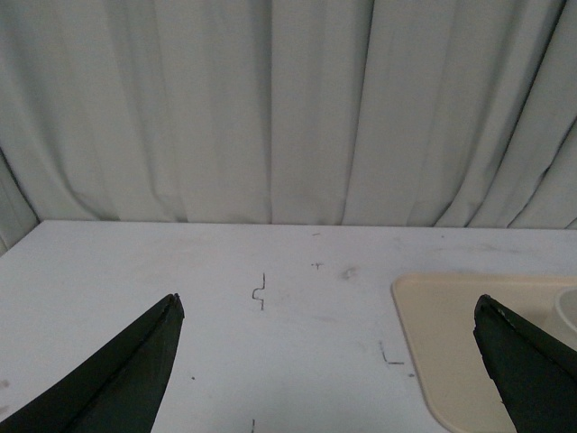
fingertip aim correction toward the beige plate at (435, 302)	Right by 179 mm; down by 248 mm
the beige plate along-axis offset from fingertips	266 mm
